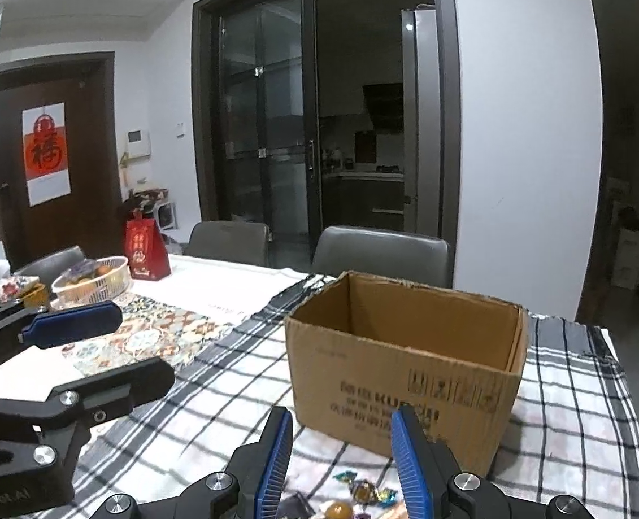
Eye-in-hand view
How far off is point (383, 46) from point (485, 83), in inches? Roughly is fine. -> 103
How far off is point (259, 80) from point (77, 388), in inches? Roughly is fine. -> 82
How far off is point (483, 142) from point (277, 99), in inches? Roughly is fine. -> 45
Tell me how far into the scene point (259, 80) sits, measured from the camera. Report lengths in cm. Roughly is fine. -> 184
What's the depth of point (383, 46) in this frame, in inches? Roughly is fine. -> 128
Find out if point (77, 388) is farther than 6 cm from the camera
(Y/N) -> Y
